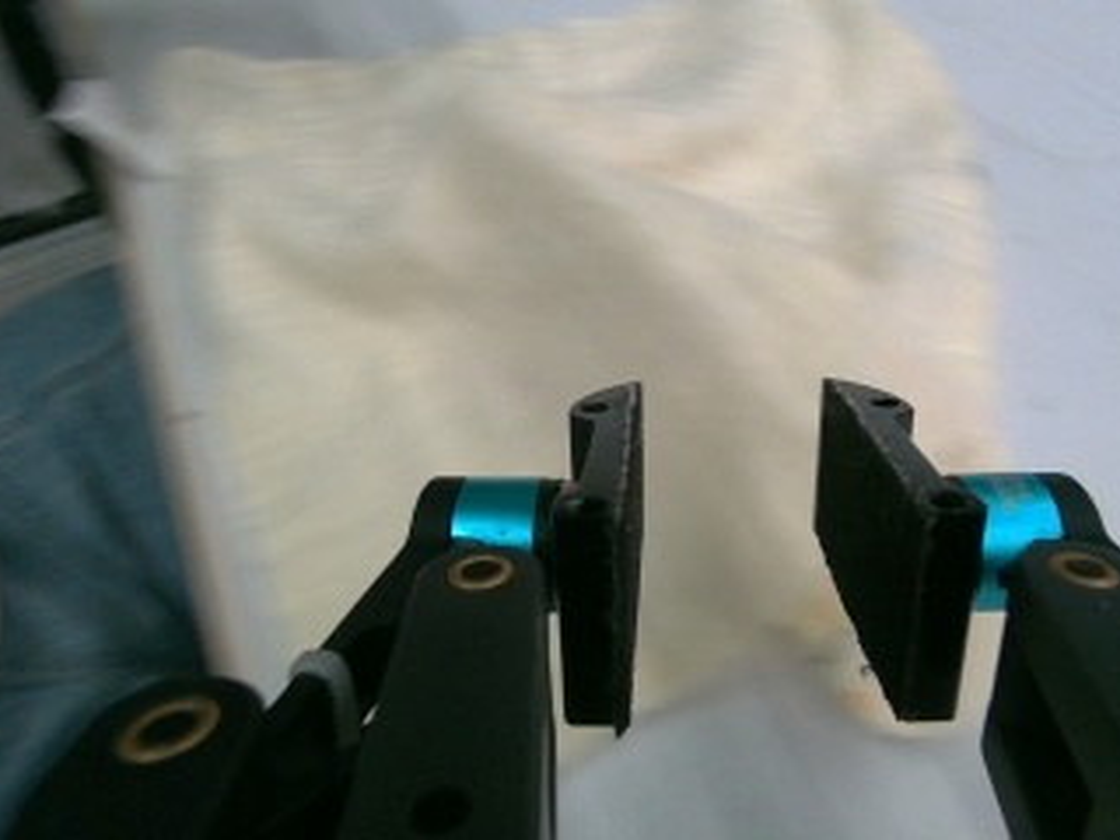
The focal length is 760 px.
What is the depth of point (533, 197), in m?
0.246
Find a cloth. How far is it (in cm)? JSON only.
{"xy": [652, 197], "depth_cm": 24.1}
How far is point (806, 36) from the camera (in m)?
0.287
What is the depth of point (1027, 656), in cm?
6.3
